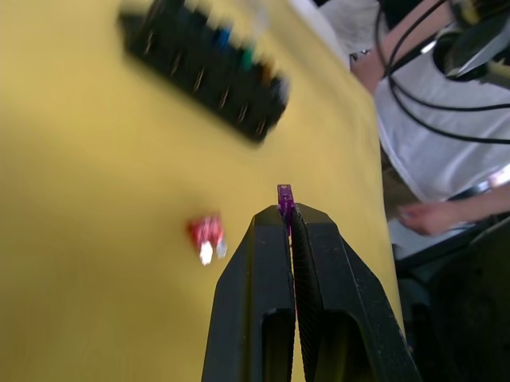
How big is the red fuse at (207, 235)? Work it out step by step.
Actual size ~ 1.7 cm
Opposite edges: (201, 217), (213, 252)
Apparent size = sqrt((213 - 201)**2 + (252 - 217)**2) = 37 px
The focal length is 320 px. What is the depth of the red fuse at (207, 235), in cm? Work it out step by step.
Distance from the camera = focal length * actual size / apparent size = 320 * 1.7 / 37 = 14.7 cm
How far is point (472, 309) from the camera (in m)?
0.26
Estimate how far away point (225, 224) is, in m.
0.15
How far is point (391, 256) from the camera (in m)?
0.28
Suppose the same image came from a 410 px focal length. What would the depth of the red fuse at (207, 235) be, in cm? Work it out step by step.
Distance from the camera = focal length * actual size / apparent size = 410 * 1.7 / 37 = 18.8 cm
